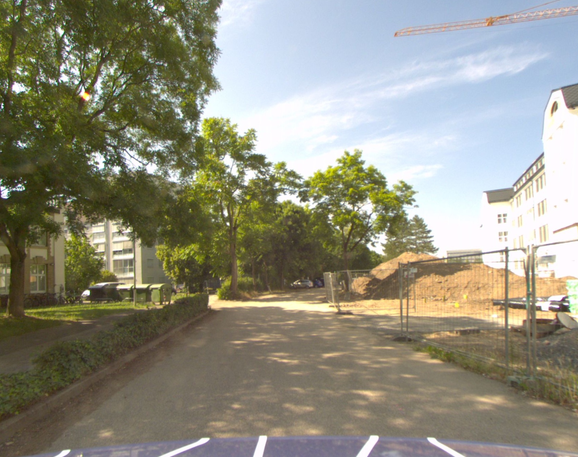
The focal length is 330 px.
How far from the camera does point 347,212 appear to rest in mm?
25491

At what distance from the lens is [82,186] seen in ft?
22.2

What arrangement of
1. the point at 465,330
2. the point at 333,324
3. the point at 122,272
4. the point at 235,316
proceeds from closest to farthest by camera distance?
the point at 465,330 → the point at 333,324 → the point at 235,316 → the point at 122,272

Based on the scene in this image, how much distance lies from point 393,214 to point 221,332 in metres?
17.3

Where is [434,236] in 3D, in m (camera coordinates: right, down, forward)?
(34.77, 2.29, 83.21)

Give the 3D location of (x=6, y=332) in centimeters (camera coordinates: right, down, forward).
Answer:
(-896, 324, 937)

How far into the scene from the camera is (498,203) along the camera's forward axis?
7599 cm

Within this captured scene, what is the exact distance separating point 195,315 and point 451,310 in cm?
1201

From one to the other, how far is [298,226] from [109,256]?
35.6 meters

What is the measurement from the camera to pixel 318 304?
853 inches

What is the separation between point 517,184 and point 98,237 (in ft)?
263

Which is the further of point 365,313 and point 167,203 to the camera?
point 365,313

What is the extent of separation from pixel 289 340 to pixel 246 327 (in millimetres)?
2923

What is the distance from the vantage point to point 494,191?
77.5m

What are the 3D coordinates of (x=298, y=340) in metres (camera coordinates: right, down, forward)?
(0.26, 3.27, 9.29)

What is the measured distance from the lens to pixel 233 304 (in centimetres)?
2307

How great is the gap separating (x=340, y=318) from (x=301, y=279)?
38.9 metres

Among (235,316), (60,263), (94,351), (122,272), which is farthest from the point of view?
(122,272)

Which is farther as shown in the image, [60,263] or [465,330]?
[60,263]

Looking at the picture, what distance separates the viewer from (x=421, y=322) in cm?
1304

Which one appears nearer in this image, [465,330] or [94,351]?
[94,351]

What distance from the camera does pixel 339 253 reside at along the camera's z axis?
75.2 m

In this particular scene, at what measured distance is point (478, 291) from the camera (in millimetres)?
20305
